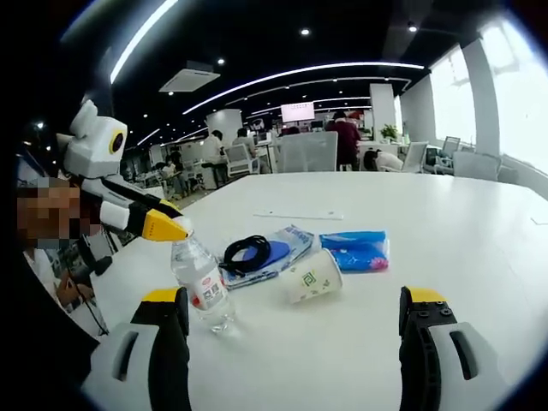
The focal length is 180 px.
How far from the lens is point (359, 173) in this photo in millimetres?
1037

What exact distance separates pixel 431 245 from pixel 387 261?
166 millimetres

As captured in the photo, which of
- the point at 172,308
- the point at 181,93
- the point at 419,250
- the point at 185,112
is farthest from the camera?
the point at 185,112

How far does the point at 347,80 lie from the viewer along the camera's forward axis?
442.0cm

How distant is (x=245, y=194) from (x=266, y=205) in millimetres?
231

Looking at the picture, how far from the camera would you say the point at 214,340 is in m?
0.21

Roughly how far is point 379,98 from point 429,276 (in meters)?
5.97

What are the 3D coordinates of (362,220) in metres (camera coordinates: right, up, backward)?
(0.220, -0.033, -0.509)

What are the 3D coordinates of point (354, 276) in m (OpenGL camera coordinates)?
(0.126, -0.129, -0.318)

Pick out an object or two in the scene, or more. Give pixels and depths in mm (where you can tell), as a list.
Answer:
- tipped cup (310, 276): 255 mm
- bottle (199, 282): 181 mm
- table (445, 223)

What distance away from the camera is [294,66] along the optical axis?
3441 millimetres

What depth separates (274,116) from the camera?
5.95 metres

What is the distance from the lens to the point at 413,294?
8.1 cm

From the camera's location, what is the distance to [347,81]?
4478 millimetres

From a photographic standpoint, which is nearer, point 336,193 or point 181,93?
point 336,193

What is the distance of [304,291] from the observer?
25.2 cm

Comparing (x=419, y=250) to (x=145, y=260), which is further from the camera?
(x=145, y=260)

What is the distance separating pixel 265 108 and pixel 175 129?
3.57 m
